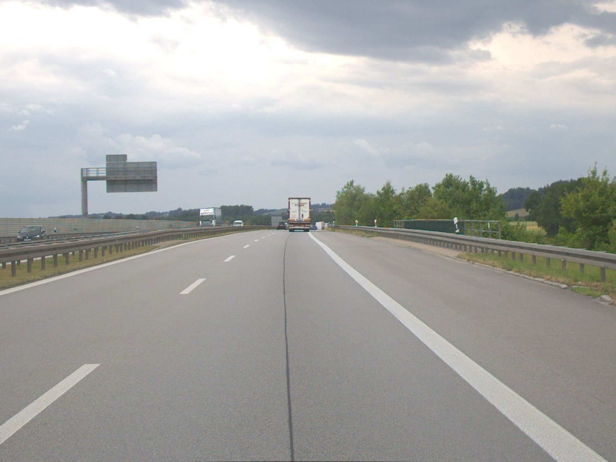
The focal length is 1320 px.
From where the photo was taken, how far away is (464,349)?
589 inches

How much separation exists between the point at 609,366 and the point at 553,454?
5.15 m

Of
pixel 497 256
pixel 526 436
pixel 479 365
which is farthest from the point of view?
pixel 497 256

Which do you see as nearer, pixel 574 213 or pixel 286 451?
pixel 286 451

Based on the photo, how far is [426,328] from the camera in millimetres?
17727

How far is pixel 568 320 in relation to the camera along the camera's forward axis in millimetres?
18965

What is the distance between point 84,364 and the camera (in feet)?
43.9

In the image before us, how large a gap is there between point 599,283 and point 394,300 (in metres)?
6.01

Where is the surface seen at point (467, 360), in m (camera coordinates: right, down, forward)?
(1.68, 1.35, 13.84)

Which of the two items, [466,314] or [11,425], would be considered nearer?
[11,425]

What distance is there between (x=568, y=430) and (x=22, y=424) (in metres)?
3.93

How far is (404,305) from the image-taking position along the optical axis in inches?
857

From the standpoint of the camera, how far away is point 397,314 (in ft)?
65.2

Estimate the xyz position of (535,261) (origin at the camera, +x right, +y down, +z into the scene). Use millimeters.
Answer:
(6222, 833, 36187)

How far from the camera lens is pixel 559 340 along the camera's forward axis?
1609 centimetres

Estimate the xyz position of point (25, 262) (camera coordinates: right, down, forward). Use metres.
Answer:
(-6.97, 0.78, 32.50)

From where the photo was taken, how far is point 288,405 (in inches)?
411

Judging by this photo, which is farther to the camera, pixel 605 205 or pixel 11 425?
pixel 605 205

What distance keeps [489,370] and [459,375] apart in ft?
1.77

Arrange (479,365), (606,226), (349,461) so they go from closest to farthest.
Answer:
(349,461) < (479,365) < (606,226)

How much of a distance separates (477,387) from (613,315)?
8.59m

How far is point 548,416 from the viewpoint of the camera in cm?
1001

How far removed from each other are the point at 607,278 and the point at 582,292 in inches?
90.7
